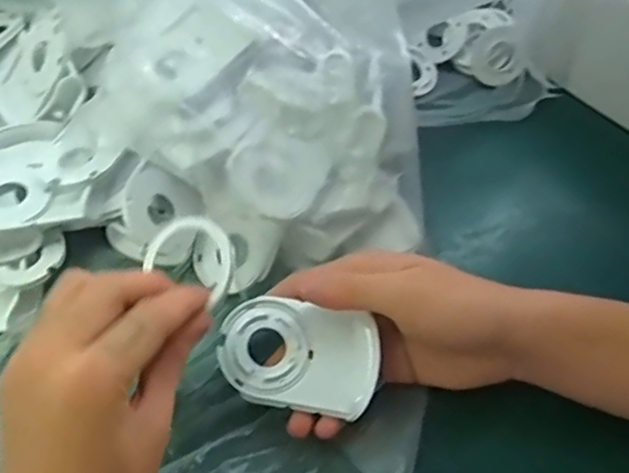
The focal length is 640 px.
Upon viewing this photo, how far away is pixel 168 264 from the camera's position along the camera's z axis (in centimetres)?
41.6

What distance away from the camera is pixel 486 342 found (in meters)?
0.33

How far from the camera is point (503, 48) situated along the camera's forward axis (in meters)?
0.51

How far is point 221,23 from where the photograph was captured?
0.40 meters

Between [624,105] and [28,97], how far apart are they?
0.43 m

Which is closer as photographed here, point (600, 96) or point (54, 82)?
point (54, 82)

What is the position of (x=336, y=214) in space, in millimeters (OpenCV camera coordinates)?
(12, -13, 387)

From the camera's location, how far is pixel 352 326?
35.9 cm

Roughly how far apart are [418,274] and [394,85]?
0.445ft

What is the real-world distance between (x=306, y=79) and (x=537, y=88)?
198mm

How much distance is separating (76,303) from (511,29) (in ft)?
1.26

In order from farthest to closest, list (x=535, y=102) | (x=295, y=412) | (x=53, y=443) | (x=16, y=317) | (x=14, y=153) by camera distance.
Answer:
(x=535, y=102) → (x=14, y=153) → (x=16, y=317) → (x=295, y=412) → (x=53, y=443)

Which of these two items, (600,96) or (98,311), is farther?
(600,96)

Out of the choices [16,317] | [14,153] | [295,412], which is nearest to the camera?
[295,412]

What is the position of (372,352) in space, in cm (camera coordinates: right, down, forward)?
(2.9, 6.0, 35.2)

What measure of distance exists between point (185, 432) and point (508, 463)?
0.20m

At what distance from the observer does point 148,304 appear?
26.7 centimetres

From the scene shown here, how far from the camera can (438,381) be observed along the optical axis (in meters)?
0.37

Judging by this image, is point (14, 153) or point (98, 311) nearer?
point (98, 311)

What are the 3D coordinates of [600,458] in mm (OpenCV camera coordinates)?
(163, 127, 411)

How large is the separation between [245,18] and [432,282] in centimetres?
19.9

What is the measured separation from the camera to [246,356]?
35.2 centimetres

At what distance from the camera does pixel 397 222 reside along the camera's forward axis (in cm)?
42.0
